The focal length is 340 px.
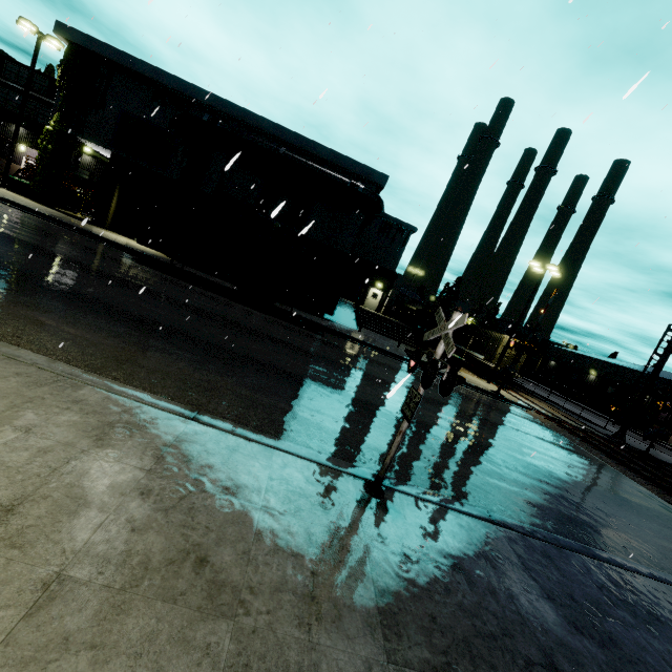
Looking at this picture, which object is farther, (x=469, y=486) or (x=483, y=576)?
(x=469, y=486)

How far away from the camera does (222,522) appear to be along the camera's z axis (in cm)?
329

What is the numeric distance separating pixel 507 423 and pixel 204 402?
14.2 m

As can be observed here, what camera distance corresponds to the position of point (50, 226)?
677 inches

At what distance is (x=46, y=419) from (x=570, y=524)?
958 centimetres

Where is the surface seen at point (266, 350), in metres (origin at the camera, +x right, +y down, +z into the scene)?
(-2.28, 0.46, 10.98)

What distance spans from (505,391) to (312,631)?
2675 centimetres

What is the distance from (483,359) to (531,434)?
1526 cm

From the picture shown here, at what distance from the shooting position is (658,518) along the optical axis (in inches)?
413

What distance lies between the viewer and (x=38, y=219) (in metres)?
17.5

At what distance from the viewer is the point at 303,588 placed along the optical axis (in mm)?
2957

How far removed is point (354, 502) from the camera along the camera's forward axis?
4469 millimetres

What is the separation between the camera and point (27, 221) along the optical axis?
16031 millimetres

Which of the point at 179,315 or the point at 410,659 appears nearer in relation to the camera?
the point at 410,659

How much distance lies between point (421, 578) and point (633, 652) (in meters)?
2.69

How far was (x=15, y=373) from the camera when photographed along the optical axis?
4219 millimetres

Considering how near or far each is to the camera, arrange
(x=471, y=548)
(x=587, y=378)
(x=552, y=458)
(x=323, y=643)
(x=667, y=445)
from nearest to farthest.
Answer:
(x=323, y=643)
(x=471, y=548)
(x=552, y=458)
(x=667, y=445)
(x=587, y=378)

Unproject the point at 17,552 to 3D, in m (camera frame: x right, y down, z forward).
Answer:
(-2.22, 1.51, 2.34)

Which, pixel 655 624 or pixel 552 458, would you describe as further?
pixel 552 458

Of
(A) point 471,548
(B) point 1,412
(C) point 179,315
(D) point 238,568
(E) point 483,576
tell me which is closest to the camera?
(D) point 238,568

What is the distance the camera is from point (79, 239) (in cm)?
1670

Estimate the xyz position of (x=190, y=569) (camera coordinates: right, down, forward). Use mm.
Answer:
(-1175, 1888, 2715)

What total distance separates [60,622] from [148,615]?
1.63 feet
